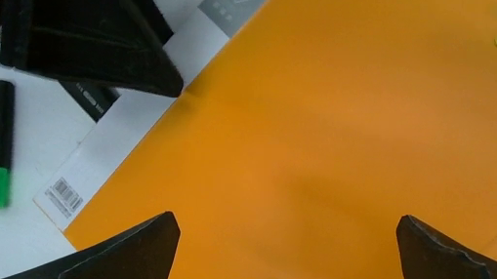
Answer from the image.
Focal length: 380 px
Operator: Q: lateral offset of the orange sheet near (342,166) from the end effector's fingertips. In inches, please.
Robot: right: 1.2 inches
Operator: How far must I push the gripper forward so the fingertips line up with the orange sheet near (342,166)? In inches, please.
Robot: 2.8 inches
